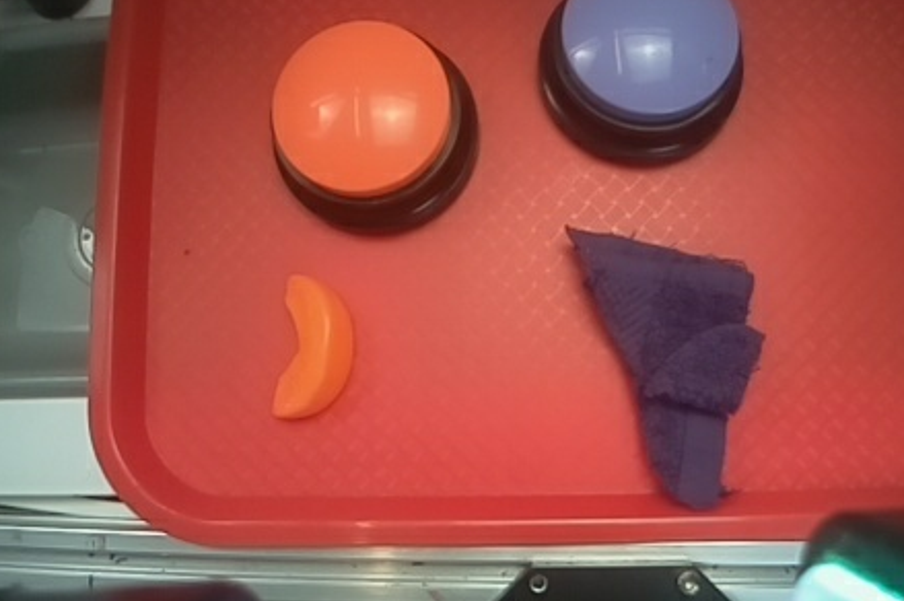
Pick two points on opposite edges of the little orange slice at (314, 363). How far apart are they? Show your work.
Actual size ≈ 5.4 cm
Edges: (309, 416), (324, 285)
Size in the image = sqrt((324 - 309)^2 + (416 - 285)^2) = 132 px
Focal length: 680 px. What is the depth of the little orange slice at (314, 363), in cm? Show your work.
Depth = focal length * actual size / size in the image = 680 * 5.4 / 132 = 27.8 cm
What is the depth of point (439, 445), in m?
0.285
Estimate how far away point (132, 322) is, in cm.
28.1
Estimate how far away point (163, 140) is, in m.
0.291
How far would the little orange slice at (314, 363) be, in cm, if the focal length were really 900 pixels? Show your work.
Depth = focal length * actual size / size in the image = 900 * 5.4 / 132 = 36.8 cm
